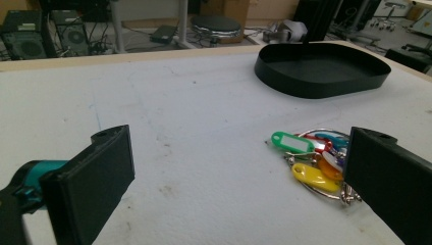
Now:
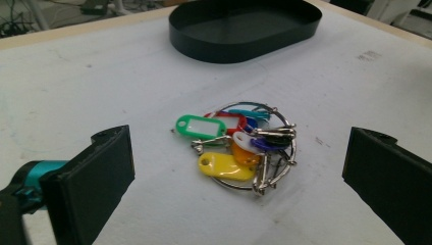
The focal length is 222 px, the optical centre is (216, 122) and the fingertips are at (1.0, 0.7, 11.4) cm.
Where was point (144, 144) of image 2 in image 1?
[244, 148]
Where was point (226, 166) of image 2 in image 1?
[316, 177]
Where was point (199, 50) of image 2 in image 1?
[281, 83]
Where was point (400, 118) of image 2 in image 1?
out of view
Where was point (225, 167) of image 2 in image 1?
[315, 177]
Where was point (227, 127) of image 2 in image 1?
[315, 146]
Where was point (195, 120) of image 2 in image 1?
[287, 137]
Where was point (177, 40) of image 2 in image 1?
[263, 72]
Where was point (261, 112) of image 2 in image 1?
[343, 141]
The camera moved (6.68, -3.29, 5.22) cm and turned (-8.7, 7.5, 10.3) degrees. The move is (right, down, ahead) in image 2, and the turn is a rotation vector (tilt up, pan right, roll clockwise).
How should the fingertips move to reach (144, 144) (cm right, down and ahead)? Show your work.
Match in image 1: (244, 148)
Lens distortion: small
Corrected for the turn = (244, 148) rotated by (8.7, -7.5, -10.3) degrees = (216, 111)
Parallax in x = 216 - 144 = 72 px
Pixels from centre = 216 - 216 = 0 px
Depth = (focal length * move right - pixels from centre * move ahead) / parallax = (222 * 6.68 - 0 * 5.22) / 72 = (1482.96 - 0) / 72 = 1482.96 / 72 = 20.6 cm
Right of the camera = (x - centre x) * depth / focal length = (144 - 216) * 20.6 / 222 = -6.7 cm
Down from the camera = (y - centre y) * depth / focal length = (144 - 122) * 20.6 / 222 = 2.0 cm
Offset = (right, down, depth) - fingertips = (-6.7, 2.0, 20.6) - (1.0, 0.7, 11.4) = (-7.7, 1.3, 9.2) cm
If I closed now, would that point be between the fingertips? no
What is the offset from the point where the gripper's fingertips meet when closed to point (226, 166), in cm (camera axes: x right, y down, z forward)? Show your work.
Match in image 1: (316, 177)
Lens distortion: small
Corrected for the turn = (316, 177) rotated by (8.7, -7.5, -10.3) degrees = (286, 126)
Parallax in x = 286 - 226 = 60 px
Pixels from centre = 286 - 216 = 70 px
Depth = (focal length * move right - pixels from centre * move ahead) / parallax = (222 * 6.68 - 70 * 5.22) / 60 = (1482.96 - 365.4) / 60 = 1117.56 / 60 = 18.6 cm
Right of the camera = (x - centre x) * depth / focal length = (226 - 216) * 18.6 / 222 = 0.8 cm
Down from the camera = (y - centre y) * depth / focal length = (166 - 122) * 18.6 / 222 = 3.7 cm
Offset = (right, down, depth) - fingertips = (0.8, 3.7, 18.6) - (1.0, 0.7, 11.4) = (-0.2, 3.0, 7.2) cm
If I closed now, would that point be between the fingertips? no
